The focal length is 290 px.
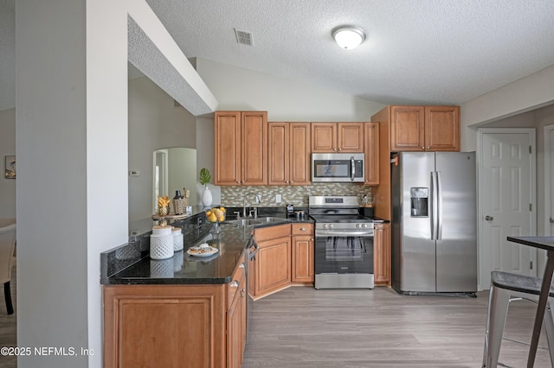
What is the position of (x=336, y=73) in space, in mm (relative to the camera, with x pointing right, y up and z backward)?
(774, 1440, -3826)

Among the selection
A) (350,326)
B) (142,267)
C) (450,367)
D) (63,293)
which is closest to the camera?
(63,293)

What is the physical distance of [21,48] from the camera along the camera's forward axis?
1.34 meters

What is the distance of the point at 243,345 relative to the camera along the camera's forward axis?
216 centimetres

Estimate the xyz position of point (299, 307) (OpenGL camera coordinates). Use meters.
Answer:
(0.24, -1.37, -3.25)

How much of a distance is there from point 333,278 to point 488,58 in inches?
115

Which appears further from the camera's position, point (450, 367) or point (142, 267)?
point (450, 367)

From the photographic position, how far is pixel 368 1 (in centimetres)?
234

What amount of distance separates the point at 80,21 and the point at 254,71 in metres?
3.25

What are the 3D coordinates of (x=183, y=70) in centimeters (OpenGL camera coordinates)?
(-88, 108, -278)

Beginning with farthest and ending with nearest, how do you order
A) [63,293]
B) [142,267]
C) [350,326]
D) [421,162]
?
[421,162]
[350,326]
[142,267]
[63,293]

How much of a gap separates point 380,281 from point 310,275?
0.94 meters

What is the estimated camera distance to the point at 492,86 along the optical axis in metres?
3.31

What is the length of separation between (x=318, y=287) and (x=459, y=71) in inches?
118

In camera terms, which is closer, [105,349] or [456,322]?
[105,349]

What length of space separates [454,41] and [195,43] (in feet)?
9.86

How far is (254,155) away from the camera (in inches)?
159

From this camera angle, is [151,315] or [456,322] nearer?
[151,315]

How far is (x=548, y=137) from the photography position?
3707mm

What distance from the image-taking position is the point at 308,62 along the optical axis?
12.1ft

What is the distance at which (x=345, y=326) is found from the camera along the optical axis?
280 cm

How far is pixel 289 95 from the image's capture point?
445cm

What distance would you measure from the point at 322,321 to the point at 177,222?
5.59ft
